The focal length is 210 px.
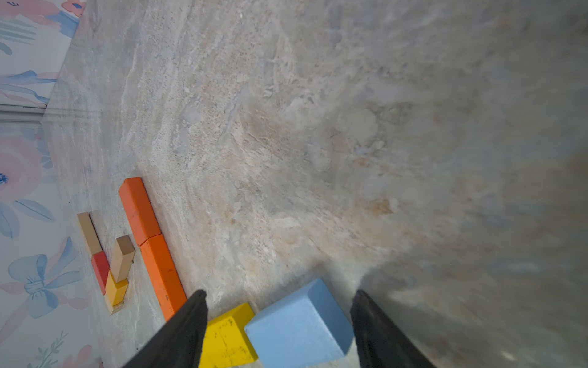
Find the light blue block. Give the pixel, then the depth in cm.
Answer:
(299, 326), 10.1 cm

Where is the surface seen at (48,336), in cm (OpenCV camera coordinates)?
(-60.2, 35.0, 46.7)

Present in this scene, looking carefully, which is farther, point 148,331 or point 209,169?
point 148,331

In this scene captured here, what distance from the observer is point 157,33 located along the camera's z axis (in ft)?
0.499

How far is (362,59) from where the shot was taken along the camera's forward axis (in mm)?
83

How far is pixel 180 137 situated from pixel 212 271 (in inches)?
4.00

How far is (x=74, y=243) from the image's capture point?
1.533 feet

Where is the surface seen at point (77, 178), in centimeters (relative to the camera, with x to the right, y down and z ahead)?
(-39.5, -0.9, 35.2)

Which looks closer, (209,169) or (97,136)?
(209,169)

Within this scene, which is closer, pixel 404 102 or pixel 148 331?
pixel 404 102

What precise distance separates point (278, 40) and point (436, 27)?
6.4cm

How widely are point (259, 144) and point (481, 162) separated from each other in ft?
0.309

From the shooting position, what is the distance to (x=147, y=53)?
0.164m

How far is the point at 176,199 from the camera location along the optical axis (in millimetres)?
175

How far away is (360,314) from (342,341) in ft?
0.051

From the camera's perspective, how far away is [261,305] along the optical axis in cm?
13.8

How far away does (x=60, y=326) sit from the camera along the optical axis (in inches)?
19.08

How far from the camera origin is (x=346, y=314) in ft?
0.344
